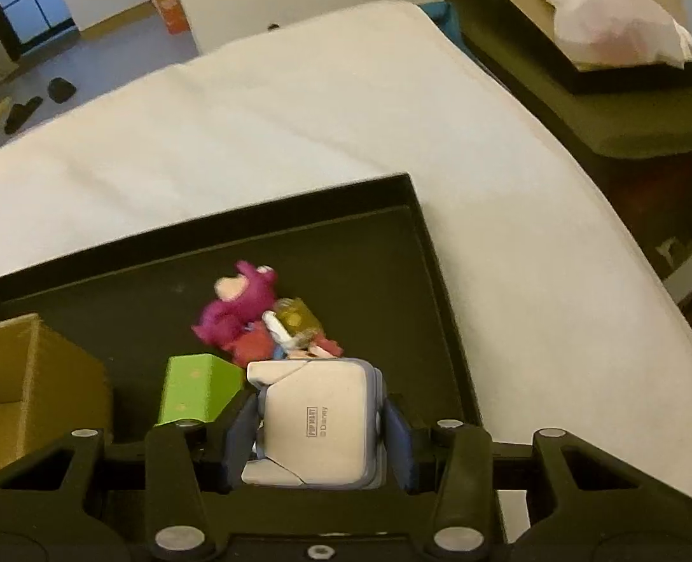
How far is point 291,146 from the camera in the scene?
43.5 cm

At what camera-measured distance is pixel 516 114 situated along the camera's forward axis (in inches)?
15.72

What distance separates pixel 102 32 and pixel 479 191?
264.6 centimetres

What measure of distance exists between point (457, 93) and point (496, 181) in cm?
13.2

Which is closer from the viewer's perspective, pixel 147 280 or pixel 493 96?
pixel 147 280

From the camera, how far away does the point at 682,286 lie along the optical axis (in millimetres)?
515

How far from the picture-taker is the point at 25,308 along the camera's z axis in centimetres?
36.2

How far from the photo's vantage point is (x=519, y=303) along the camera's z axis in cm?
29.0

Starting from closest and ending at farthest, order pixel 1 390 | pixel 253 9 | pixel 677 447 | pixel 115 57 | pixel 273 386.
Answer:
pixel 273 386 → pixel 677 447 → pixel 1 390 → pixel 253 9 → pixel 115 57

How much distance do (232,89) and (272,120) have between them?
0.105 meters

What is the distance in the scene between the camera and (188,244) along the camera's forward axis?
354mm

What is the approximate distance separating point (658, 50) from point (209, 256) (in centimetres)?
50.6

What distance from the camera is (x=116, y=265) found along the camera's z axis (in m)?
0.358

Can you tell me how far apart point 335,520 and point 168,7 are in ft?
7.050

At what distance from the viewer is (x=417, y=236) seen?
1.093 ft

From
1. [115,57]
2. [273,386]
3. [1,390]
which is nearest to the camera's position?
[273,386]

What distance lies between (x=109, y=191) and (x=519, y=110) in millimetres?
423

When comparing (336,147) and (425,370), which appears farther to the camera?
(336,147)

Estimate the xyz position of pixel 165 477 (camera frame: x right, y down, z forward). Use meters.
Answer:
(-0.029, 0.033, 0.069)

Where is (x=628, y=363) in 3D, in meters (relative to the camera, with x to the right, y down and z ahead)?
(0.172, 0.049, 0.249)

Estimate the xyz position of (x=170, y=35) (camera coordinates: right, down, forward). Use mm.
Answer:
(-787, -1128, 1849)

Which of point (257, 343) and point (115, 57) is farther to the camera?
point (115, 57)

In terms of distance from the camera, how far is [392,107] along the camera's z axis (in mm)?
439
